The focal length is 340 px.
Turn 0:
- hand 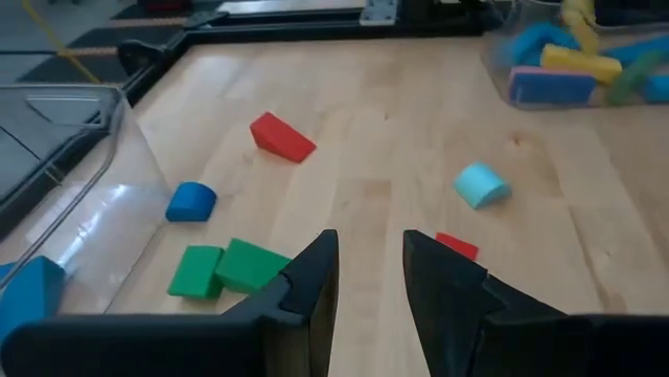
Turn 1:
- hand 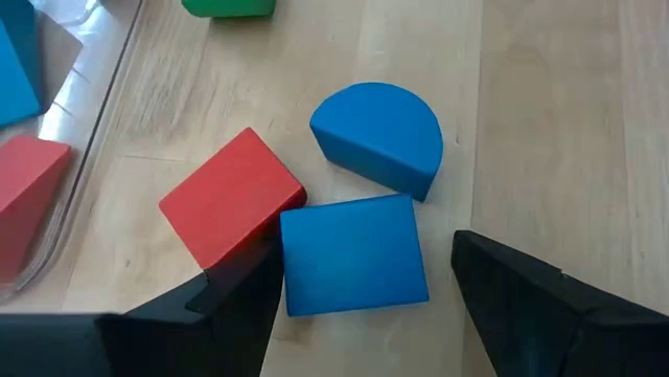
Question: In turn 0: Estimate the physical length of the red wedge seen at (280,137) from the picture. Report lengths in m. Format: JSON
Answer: {"value_m": 0.065}

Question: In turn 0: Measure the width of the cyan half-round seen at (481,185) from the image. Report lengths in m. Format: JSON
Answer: {"value_m": 0.032}

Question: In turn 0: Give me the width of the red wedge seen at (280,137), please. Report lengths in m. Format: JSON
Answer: {"value_m": 0.033}

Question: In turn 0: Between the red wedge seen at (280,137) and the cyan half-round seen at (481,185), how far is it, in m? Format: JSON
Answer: {"value_m": 0.193}

